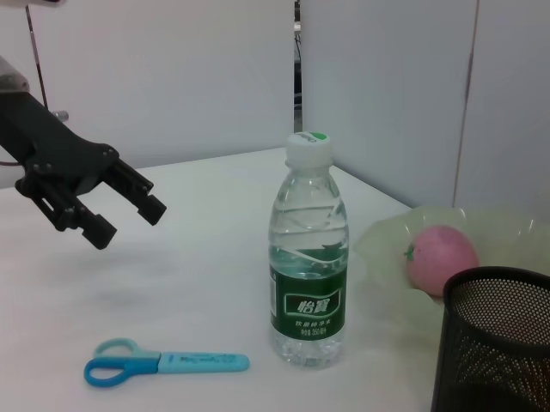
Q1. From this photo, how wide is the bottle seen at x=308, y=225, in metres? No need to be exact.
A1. 0.06

